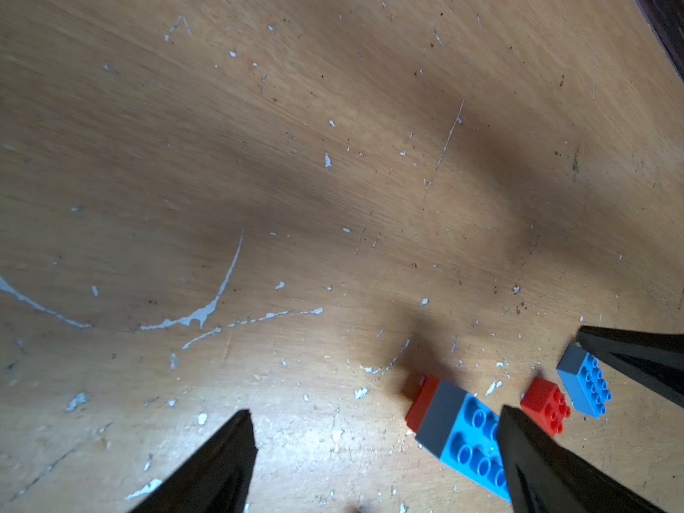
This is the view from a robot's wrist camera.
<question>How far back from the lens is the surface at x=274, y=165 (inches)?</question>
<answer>6.2 inches</answer>
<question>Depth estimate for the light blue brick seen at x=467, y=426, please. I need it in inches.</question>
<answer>5.9 inches</answer>
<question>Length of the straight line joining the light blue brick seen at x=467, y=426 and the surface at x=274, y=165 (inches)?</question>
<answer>6.6 inches</answer>
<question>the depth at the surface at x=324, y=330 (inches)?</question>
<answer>6.6 inches</answer>
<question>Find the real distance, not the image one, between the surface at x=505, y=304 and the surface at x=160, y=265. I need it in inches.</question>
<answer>9.6 inches</answer>
